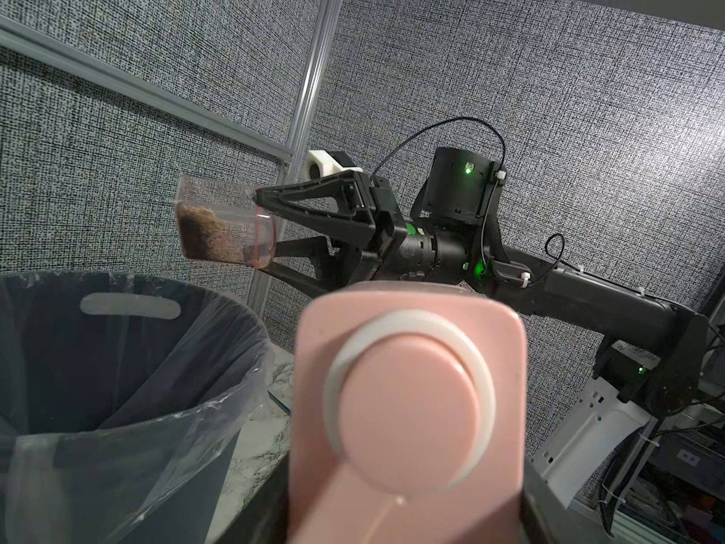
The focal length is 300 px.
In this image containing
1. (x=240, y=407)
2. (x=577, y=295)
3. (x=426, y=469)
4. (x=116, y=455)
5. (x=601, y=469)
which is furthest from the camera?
(x=601, y=469)

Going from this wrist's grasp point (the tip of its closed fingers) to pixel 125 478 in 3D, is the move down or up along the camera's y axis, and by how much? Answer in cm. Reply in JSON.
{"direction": "down", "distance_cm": 6.6}

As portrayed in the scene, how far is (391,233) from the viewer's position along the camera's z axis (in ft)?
0.785

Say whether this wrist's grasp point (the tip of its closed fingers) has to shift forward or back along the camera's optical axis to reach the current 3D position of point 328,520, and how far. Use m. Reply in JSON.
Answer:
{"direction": "back", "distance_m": 0.028}

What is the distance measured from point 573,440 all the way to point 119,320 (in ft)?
1.823

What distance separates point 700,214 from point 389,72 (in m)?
0.696

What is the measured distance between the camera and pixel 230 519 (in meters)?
0.084

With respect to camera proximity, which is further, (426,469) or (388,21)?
(388,21)

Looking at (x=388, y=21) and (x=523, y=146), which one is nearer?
(x=523, y=146)

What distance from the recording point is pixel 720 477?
3.766 feet

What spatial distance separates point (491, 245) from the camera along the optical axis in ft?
0.934

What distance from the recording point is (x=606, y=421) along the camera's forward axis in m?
0.343

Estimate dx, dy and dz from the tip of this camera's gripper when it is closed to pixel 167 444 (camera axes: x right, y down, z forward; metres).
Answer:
(-0.134, 0.052, 0.115)

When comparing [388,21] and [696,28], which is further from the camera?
[388,21]

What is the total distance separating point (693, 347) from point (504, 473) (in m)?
0.425

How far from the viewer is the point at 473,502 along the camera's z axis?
63 millimetres

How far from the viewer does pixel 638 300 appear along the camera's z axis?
31.5 cm

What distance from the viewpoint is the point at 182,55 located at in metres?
0.554

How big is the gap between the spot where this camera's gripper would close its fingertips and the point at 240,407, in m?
0.186

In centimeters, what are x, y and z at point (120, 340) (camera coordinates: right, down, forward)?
(-25.7, 7.0, 35.8)

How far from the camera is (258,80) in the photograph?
2.249 ft

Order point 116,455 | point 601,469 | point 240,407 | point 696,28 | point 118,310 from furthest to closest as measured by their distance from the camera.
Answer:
point 601,469 → point 696,28 → point 118,310 → point 240,407 → point 116,455

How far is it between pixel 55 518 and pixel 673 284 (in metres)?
0.859

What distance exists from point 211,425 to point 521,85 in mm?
747

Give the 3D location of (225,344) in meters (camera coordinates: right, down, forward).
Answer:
(-0.146, 0.074, 0.349)

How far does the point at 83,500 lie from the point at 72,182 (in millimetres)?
477

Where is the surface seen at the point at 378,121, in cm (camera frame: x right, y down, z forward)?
(4.3, -34.0, 74.0)
